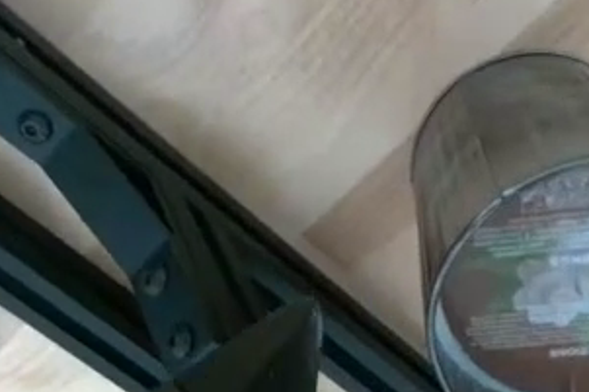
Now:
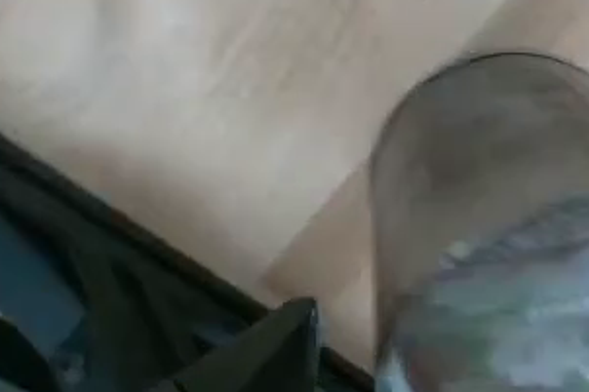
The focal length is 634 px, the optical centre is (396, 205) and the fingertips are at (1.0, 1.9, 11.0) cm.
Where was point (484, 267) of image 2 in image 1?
[516, 219]
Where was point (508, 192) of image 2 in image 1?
[541, 157]
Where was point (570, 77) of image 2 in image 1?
out of view
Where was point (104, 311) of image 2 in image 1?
[182, 236]
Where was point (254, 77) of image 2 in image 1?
[323, 54]
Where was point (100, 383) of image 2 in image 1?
[177, 292]
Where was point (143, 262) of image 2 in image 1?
[211, 205]
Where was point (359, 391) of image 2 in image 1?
[382, 342]
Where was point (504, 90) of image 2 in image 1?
[540, 80]
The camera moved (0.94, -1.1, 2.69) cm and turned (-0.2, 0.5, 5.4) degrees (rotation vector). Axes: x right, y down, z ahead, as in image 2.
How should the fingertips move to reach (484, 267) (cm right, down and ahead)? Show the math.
In image 1: (516, 219)
Lens distortion: small
Corrected for the turn = (516, 219) rotated by (0.2, -0.5, -5.4) degrees = (511, 206)
Shift in y = 206 - 267 = -61 px
Pixels from centre = 206 - 205 = 1 px
Depth = (focal length · move down - pixels from centre · move ahead) / shift = (634 · (-1.1) - 1 · 2.69) / (-61) = (-697.4 - 2.69) / (-61) = -700.09 / (-61) = 11.5 cm
Right of the camera = (x - centre x) · depth / focal length = (484 - 396) · 11.5 / 634 = 1.6 cm
Down from the camera = (y - centre y) · depth / focal length = (267 - 205) · 11.5 / 634 = 1.1 cm
From the fingertips = (right, down, depth) - fingertips = (1.6, 1.1, 11.5) - (1.0, 1.9, 11.0) = (0.6, -0.8, 0.5) cm
Would closing now pinch that exact spot? maybe
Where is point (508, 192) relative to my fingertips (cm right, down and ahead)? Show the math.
In image 1: (541, 157)
Lens distortion: small
Corrected for the turn = (541, 157) rotated by (0.2, -0.5, -5.4) degrees = (530, 142)
Shift in y = 142 - 192 = -50 px
Pixels from centre = 142 - 205 = -63 px
Depth = (focal length · move down - pixels from centre · move ahead) / shift = (634 · (-1.1) - (-63) · 2.69) / (-50) = (-697.4 - (-169.47)) / (-50) = -527.93 / (-50) = 10.6 cm
Right of the camera = (x - centre x) · depth / focal length = (508 - 396) · 10.6 / 634 = 1.9 cm
Down from the camera = (y - centre y) · depth / focal length = (192 - 205) · 10.6 / 634 = -0.2 cm
From the fingertips = (right, down, depth) - fingertips = (1.9, -0.2, 10.6) - (1.0, 1.9, 11.0) = (0.9, -2.1, -0.4) cm
Would closing now pinch that exact spot? no
